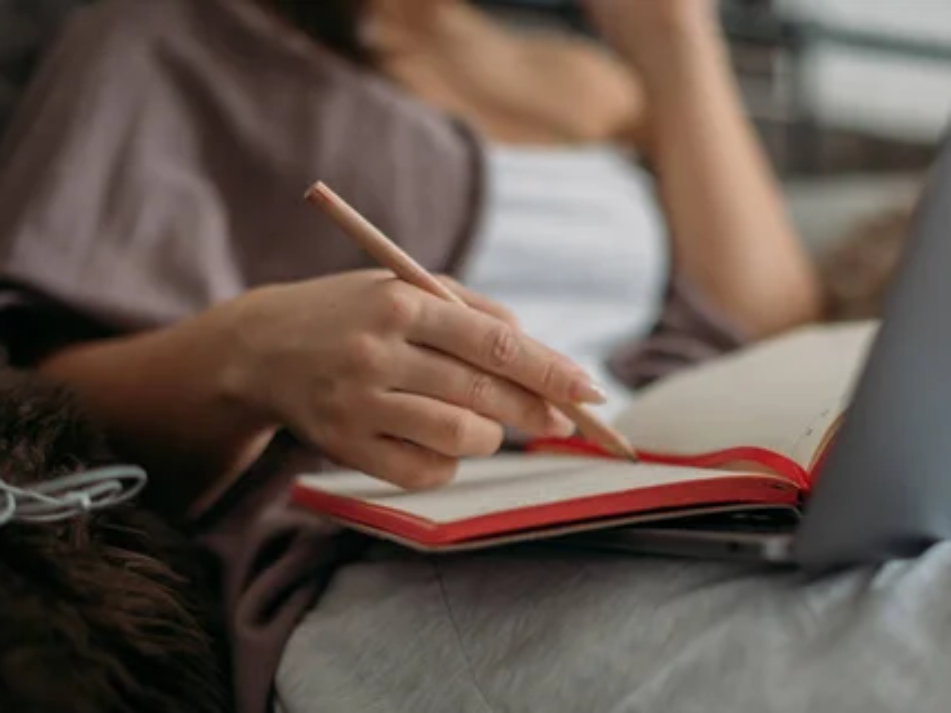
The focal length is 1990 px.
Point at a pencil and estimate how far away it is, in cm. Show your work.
Position in the image: (436, 285)
Opposite edges: (312, 187), (636, 458)
Span in the image = √((636 - 312)² + (458 - 187)²) = 422 px
Physical span ≈ 16.8 cm
Depth = focal length × physical span / span in the image = 1990 × 16.8 / 422 = 79.2 cm
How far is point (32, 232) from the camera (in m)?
1.012
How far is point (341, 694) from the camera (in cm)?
80.0
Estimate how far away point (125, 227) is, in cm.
104.2
